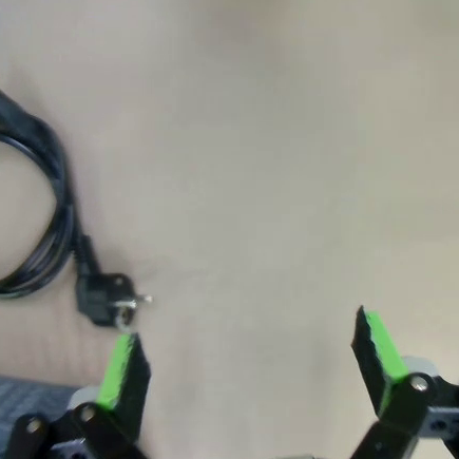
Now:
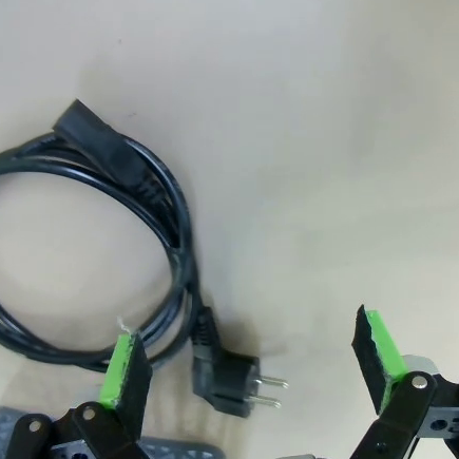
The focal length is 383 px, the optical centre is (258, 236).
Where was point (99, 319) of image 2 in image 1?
[16, 259]
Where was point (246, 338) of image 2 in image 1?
[120, 264]
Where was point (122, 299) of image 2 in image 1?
[31, 239]
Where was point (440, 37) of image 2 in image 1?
[234, 11]
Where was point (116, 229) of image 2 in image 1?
[26, 183]
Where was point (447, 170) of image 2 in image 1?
[259, 102]
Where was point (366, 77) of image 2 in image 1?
[179, 50]
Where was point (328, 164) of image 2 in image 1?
[159, 113]
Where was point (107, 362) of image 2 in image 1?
[16, 288]
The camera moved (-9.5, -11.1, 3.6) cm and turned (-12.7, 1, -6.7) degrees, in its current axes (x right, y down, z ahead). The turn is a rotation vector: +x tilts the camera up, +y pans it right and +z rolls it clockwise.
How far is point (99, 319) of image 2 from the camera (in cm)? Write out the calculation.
Match in image 1: (16, 259)
Lens distortion: too large to triangulate
Depth ~ 21.3 cm
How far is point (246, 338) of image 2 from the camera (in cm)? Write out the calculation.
Match in image 1: (120, 264)
Lens distortion: too large to triangulate
Depth ~ 22.3 cm
